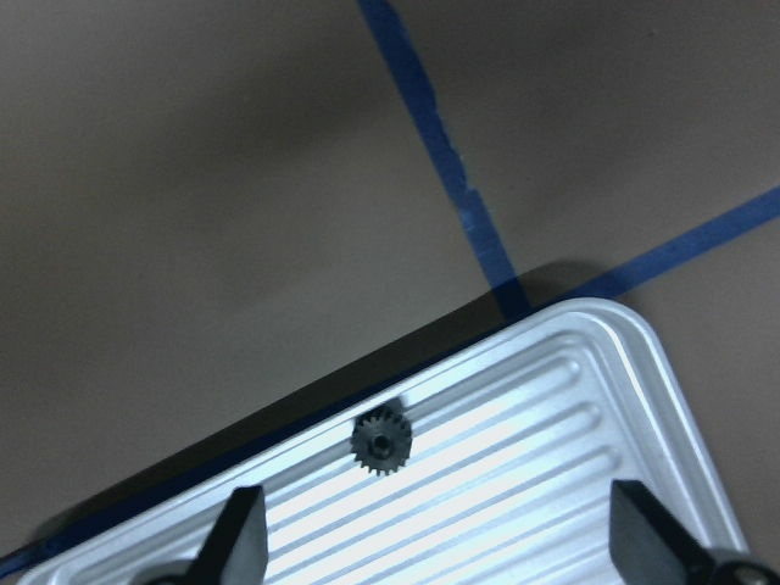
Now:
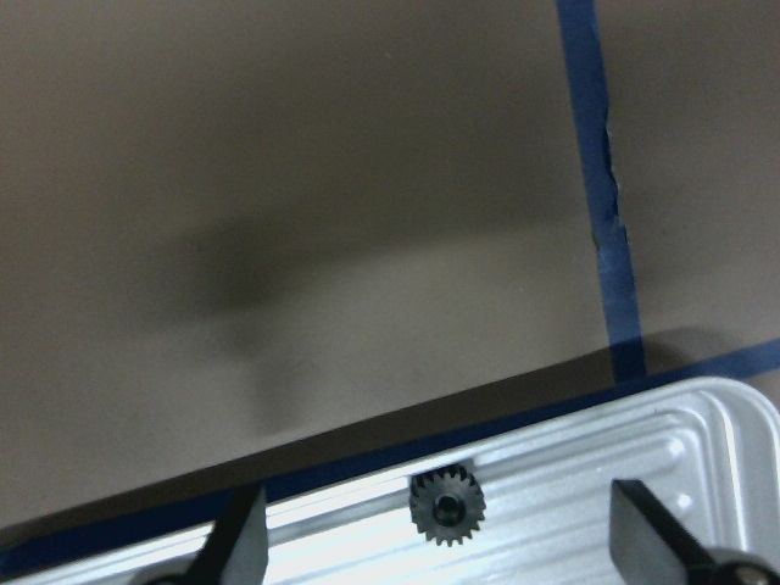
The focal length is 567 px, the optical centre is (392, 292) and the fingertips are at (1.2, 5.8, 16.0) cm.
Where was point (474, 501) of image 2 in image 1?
[402, 435]
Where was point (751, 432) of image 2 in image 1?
[632, 339]
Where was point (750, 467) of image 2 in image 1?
[642, 370]
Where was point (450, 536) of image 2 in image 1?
[386, 467]
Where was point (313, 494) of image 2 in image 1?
[270, 451]
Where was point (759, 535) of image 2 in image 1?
[669, 427]
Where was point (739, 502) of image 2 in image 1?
[644, 401]
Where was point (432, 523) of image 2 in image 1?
[370, 458]
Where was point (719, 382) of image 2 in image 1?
[589, 301]
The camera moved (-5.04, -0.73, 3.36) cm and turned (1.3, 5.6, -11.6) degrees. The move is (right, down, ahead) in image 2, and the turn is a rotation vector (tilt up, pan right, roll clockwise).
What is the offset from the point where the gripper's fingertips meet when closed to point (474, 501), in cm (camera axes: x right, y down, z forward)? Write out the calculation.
In image 1: (402, 435)
Lens distortion: small
Corrected for the turn = (402, 435) rotated by (-1.3, -5.6, 11.6) degrees = (316, 443)
Disparity in x = 316 - 474 = -158 px
Pixels from centre = 316 - 392 = -76 px
Depth = (focal length * move right - pixels from centre * move ahead) / disparity = (567 * (-5.04) - (-76) * 3.36) / (-158) = (-2857.68 - (-255.36)) / (-158) = -2602.32 / (-158) = 16.5 cm
Right of the camera = (x - centre x) * depth / focal length = (474 - 392) * 16.5 / 567 = 2.4 cm
Down from the camera = (y - centre y) * depth / focal length = (501 - 292) * 16.5 / 567 = 6.1 cm
From the fingertips = (right, down, depth) - fingertips = (2.4, 6.1, 16.5) - (1.2, 5.8, 16.0) = (1.2, 0.3, 0.5) cm
Would the fingertips close on that exact spot? yes
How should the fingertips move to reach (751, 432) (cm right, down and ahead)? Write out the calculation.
In image 1: (632, 339)
Lens distortion: small
Corrected for the turn = (632, 339) rotated by (-1.3, -5.6, 11.6) degrees = (555, 390)
Disparity in x = 555 - 751 = -196 px
Pixels from centre = 555 - 392 = 163 px
Depth = (focal length * move right - pixels from centre * move ahead) / disparity = (567 * (-5.04) - 163 * 3.36) / (-196) = (-2857.68 - 547.68) / (-196) = -3405.36 / (-196) = 17.4 cm
Right of the camera = (x - centre x) * depth / focal length = (751 - 392) * 17.4 / 567 = 11.0 cm
Down from the camera = (y - centre y) * depth / focal length = (432 - 292) * 17.4 / 567 = 4.3 cm
From the fingertips = (right, down, depth) - fingertips = (11.0, 4.3, 17.4) - (1.2, 5.8, 16.0) = (9.8, -1.5, 1.4) cm
Would the fingertips close on that exact spot? no
